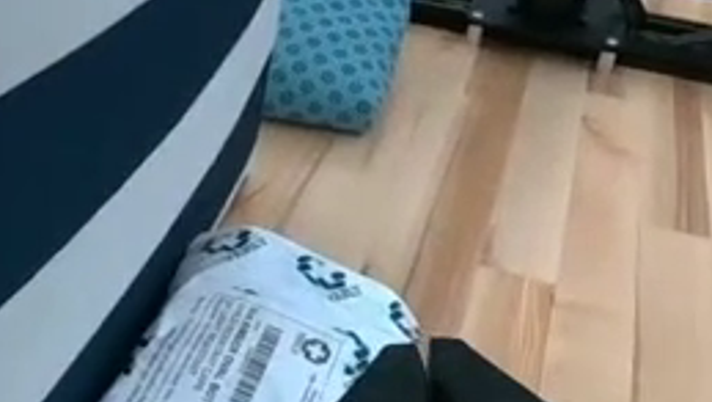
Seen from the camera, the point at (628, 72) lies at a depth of 72.6 centimetres.
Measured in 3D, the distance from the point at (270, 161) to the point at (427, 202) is 10.5 centimetres.
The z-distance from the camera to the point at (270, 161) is 57.4 centimetres.
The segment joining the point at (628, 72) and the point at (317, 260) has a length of 41.3 centimetres.
